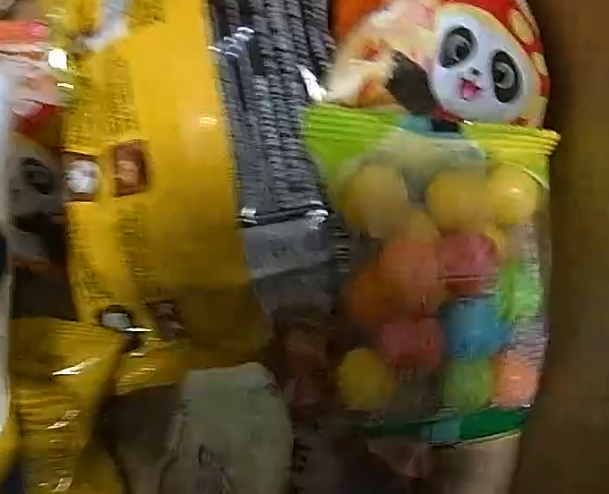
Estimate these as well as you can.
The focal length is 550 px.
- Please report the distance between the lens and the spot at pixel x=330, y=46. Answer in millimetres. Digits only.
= 166
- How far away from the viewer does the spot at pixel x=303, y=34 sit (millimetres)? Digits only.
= 167
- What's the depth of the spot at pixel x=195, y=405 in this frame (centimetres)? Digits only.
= 18.4
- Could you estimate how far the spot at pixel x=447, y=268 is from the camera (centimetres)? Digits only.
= 15.2
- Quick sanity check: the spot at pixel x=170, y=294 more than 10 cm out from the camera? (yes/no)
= Yes.
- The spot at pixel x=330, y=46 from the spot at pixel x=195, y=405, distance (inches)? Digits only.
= 5.0
